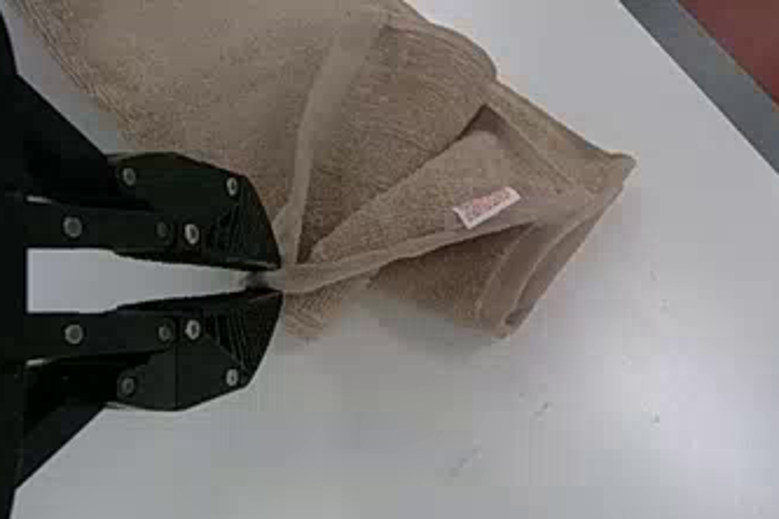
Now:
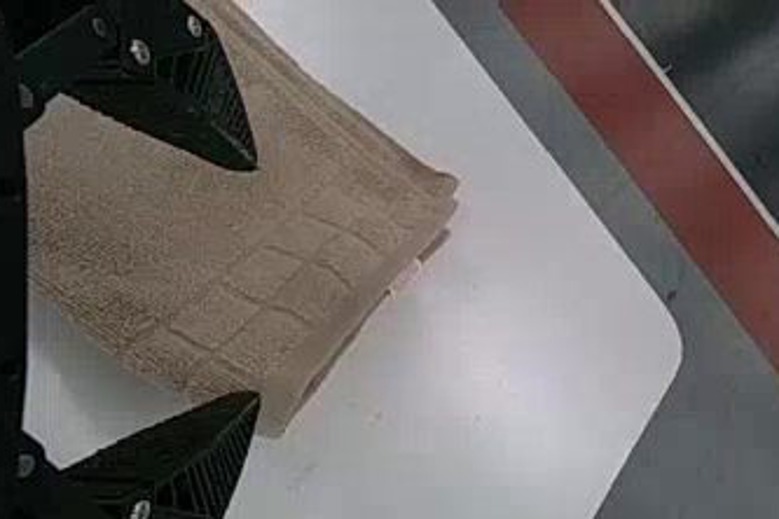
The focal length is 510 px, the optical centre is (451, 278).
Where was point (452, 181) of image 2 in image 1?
[628, 162]
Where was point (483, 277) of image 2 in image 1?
[659, 265]
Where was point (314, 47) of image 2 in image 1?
[479, 40]
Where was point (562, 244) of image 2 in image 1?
[757, 231]
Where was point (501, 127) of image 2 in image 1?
[680, 104]
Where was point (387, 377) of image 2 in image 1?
[552, 366]
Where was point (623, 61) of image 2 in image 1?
out of view
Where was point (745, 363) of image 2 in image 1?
out of view
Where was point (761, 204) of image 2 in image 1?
out of view
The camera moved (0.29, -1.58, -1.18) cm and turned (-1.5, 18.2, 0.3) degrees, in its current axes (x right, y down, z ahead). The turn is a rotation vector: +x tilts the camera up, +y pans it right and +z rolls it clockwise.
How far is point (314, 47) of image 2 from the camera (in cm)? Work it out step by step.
Same point in image 1: (479, 40)
Lens distortion: small
With the camera's turn undone = (479, 40) rotated by (1.5, -18.2, -0.3) degrees = (312, 15)
Shift in y = 15 - 47 = -32 px
Pixels from centre = 15 - 278 = -263 px
Depth = (focal length · move down - pixels from centre · move ahead) / shift = (510 · (-1.58) - (-263) · (-1.18)) / (-32) = (-805.8 - 310.34) / (-32) = -1116.14 / (-32) = 34.9 cm
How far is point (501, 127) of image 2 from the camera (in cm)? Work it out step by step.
Same point in image 1: (680, 104)
Lens distortion: small
With the camera's turn undone = (680, 104) rotated by (1.5, -18.2, -0.3) degrees = (505, 103)
Shift in y = 103 - 127 = -24 px
Pixels from centre = 103 - 278 = -175 px
Depth = (focal length · move down - pixels from centre · move ahead) / shift = (510 · (-1.58) - (-175) · (-1.18)) / (-24) = (-805.8 - 206.5) / (-24) = -1012.3 / (-24) = 42.2 cm
